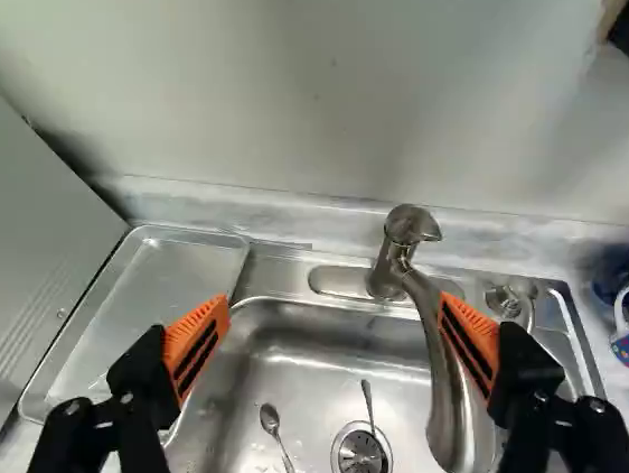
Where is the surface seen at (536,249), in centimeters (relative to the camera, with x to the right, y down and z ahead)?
(36.8, 2.2, 41.6)

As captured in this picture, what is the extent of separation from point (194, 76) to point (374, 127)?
22.5cm

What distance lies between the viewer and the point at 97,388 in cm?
39.5

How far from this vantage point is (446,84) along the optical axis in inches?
10.96

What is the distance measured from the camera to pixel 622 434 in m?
0.08

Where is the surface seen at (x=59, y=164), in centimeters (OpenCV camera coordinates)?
(-35.8, -10.2, 39.4)

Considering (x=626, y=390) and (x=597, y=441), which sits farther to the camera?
(x=626, y=390)

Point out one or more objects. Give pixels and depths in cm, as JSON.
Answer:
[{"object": "small spoon", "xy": [282, 446], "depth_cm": 51.0}, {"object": "faucet", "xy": [444, 374], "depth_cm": 20.0}, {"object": "shallow metal tray", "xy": [176, 284], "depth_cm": 48.2}, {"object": "drain", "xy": [362, 457], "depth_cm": 49.3}]

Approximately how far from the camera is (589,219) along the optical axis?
381 mm

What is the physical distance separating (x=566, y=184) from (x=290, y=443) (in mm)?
637

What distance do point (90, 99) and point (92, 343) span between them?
361mm

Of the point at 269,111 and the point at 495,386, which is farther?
the point at 269,111

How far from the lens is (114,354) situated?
0.42m

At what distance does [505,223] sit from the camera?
0.40 meters

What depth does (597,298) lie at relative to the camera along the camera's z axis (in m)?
0.40

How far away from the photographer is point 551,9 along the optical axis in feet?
0.69

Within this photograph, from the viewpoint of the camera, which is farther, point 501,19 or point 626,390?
point 626,390

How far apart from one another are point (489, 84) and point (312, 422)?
0.62 metres
